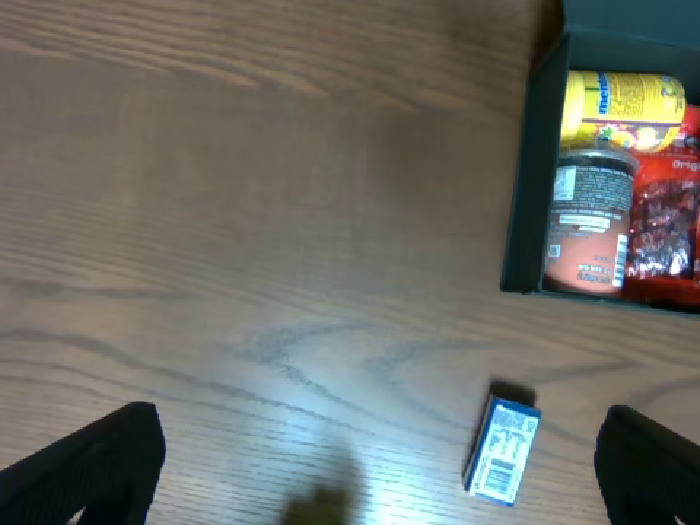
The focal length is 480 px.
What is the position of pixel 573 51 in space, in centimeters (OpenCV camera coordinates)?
(15.9, -15.0, 32.7)

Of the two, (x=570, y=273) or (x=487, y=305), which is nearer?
(x=570, y=273)

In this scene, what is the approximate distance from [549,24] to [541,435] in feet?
1.127

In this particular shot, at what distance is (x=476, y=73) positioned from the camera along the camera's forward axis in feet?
1.286

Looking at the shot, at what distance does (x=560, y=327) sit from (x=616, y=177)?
130 mm

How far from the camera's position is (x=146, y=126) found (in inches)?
16.00

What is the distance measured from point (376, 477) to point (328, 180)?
0.247m

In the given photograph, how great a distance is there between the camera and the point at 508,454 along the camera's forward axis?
355 mm

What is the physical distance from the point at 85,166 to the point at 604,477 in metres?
0.437

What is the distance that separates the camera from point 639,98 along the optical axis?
1.050 ft

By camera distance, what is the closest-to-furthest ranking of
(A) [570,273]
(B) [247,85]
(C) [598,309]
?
(A) [570,273]
(C) [598,309]
(B) [247,85]

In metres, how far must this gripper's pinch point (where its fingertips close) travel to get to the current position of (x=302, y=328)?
0.300

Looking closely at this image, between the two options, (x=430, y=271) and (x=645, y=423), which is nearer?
(x=645, y=423)

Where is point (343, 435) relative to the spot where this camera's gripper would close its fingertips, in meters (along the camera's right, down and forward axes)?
(-0.009, 0.107, 0.291)

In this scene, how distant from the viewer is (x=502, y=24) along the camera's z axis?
393 mm

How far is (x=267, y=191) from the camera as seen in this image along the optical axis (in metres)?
0.398

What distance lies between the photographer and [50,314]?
0.405m

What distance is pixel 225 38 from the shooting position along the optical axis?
0.406 m

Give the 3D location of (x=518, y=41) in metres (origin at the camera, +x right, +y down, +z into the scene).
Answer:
(0.143, -0.187, 0.391)

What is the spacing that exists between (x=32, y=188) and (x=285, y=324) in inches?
9.56

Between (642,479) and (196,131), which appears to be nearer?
(642,479)

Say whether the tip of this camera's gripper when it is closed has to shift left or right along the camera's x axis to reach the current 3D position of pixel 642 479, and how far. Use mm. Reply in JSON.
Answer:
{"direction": "right", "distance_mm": 44}

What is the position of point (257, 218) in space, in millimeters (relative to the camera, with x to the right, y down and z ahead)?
(-76, -37, 397)

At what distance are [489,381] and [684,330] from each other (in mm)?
167

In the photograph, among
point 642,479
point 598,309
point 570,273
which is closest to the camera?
point 642,479

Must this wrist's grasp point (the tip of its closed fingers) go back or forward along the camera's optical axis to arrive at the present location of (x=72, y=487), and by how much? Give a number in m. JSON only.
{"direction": "back", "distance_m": 0.022}

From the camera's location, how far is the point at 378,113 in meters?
0.395
